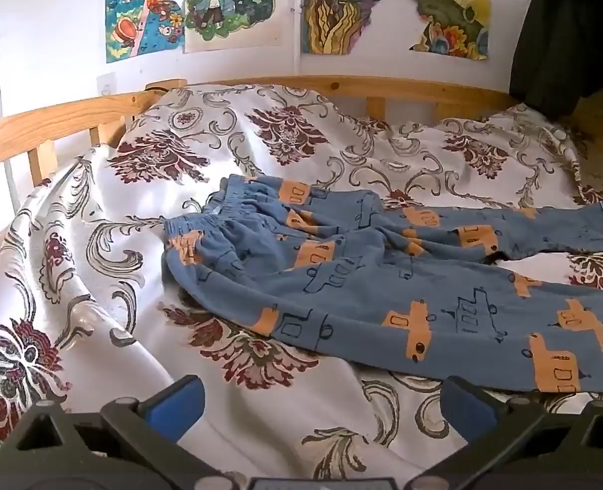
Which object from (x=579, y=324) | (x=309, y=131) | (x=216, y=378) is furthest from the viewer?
(x=309, y=131)

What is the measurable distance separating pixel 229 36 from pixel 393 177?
626 mm

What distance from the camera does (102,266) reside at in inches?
11.26

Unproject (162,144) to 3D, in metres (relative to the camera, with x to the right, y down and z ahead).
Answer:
(-0.206, -0.154, 0.511)

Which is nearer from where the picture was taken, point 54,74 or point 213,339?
point 213,339

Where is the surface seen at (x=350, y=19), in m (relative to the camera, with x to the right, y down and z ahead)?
(0.119, -0.610, 0.852)

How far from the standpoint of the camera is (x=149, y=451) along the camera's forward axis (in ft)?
0.211

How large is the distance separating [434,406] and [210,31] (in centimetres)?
100.4

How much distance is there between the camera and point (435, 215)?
49.7 cm

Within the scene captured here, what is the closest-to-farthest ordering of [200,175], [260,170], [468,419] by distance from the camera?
[468,419] → [200,175] → [260,170]

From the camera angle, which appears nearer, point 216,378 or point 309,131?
point 216,378

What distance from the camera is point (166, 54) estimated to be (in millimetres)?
882

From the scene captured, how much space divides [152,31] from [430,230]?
93.2 cm

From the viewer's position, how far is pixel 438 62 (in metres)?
0.889

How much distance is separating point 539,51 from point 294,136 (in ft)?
2.052

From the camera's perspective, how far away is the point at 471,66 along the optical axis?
888 millimetres

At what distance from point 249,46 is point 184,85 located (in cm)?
19.7

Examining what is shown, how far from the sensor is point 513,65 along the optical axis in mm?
764

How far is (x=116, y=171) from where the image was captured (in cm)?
42.2

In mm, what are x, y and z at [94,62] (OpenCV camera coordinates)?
(-614, -559, 878)

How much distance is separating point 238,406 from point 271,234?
0.251 meters

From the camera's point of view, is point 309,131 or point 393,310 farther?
point 309,131

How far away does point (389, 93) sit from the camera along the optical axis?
880mm
